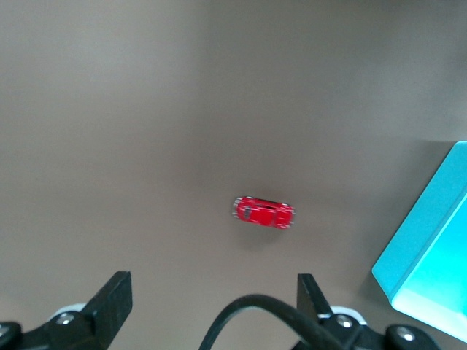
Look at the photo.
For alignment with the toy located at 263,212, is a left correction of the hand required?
No
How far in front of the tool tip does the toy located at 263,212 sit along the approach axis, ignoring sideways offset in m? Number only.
0.285
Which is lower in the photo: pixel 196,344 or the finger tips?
Pixel 196,344
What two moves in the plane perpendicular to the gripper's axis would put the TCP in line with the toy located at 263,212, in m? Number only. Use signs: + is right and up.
0.059, -0.032
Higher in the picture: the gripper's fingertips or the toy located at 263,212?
The toy located at 263,212
